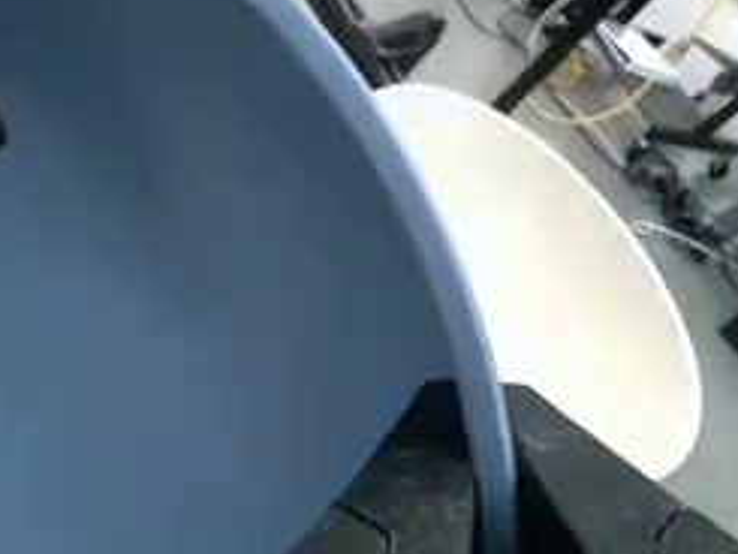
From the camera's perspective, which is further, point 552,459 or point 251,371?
point 251,371

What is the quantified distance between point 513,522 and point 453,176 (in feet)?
0.95

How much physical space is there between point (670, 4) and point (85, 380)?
3683 millimetres

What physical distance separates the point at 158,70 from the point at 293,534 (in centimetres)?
6.0

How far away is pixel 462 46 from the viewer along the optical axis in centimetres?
296.0

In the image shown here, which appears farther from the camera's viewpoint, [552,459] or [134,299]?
[134,299]

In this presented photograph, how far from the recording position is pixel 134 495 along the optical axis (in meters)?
0.14

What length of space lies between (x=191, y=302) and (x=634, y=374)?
0.827 feet

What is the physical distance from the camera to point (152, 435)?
136mm

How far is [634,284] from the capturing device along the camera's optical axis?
36.8 centimetres

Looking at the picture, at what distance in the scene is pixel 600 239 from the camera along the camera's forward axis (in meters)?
0.38

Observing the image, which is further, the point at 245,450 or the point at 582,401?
the point at 582,401

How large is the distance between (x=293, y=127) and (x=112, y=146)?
0.03 meters

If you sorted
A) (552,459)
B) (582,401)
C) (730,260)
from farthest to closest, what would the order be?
1. (730,260)
2. (582,401)
3. (552,459)

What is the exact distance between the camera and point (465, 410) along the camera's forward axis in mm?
87

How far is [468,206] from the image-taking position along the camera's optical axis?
37.5cm

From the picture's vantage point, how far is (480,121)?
0.37m

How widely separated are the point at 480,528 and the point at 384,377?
0.116 feet

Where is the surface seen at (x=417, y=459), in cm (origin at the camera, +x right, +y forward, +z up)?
(0.4, 8.5, -1.6)

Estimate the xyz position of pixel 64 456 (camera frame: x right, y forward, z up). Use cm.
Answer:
(-4.3, 13.9, -2.5)

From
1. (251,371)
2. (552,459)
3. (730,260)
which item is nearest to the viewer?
(552,459)

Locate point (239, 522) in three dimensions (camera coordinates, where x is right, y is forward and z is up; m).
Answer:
(-0.017, 0.130, -0.032)

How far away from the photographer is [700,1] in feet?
11.29
